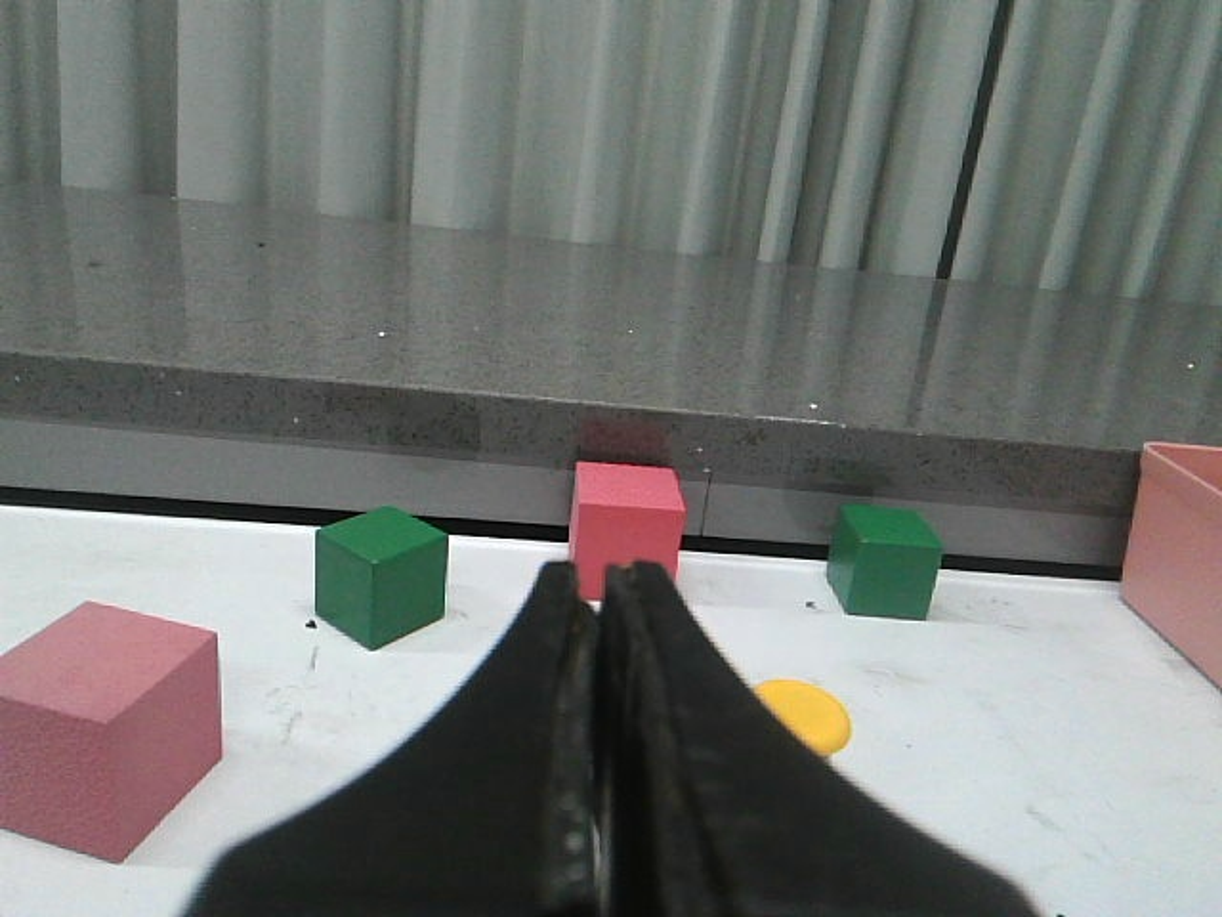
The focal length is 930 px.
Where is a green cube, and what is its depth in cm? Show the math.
Position in the image: (379, 562)
Edge pixels: (381, 507), (381, 644)
Apparent size = 644 − 507 = 137 px
Real size ≈ 7.2 cm
Distance = focal length × real size ÷ apparent size = 930 × 7.2 ÷ 137 = 48.9 cm
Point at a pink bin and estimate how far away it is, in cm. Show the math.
Position in the image: (1173, 558)
Edge pixels: (1171, 444), (1171, 642)
Apparent size = 642 − 444 = 198 px
Real size ≈ 11.9 cm
Distance = focal length × real size ÷ apparent size = 930 × 11.9 ÷ 198 = 55.9 cm
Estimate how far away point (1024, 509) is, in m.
0.60
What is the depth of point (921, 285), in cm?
112.1
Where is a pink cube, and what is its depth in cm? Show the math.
Position in the image: (111, 692)
Edge pixels: (110, 606), (110, 860)
Apparent size = 860 − 606 = 254 px
Real size ≈ 9.1 cm
Distance = focal length × real size ÷ apparent size = 930 × 9.1 ÷ 254 = 33.3 cm
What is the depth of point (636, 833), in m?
0.08
